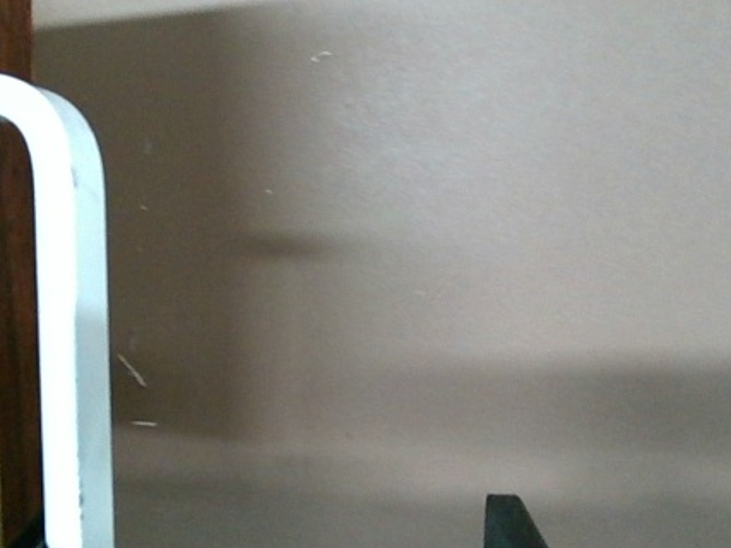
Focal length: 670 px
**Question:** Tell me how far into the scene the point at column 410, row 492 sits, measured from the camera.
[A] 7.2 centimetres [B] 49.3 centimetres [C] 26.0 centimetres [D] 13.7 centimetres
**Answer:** C

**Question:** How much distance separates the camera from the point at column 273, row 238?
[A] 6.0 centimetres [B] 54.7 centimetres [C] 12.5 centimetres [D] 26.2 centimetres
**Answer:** D

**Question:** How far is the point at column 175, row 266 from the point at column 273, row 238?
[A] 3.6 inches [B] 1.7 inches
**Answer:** B

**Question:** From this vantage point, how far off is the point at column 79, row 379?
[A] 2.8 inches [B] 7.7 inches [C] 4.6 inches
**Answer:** C

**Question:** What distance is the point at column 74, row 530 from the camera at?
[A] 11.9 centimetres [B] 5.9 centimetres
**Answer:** A

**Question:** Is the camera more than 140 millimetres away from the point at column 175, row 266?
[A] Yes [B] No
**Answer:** A

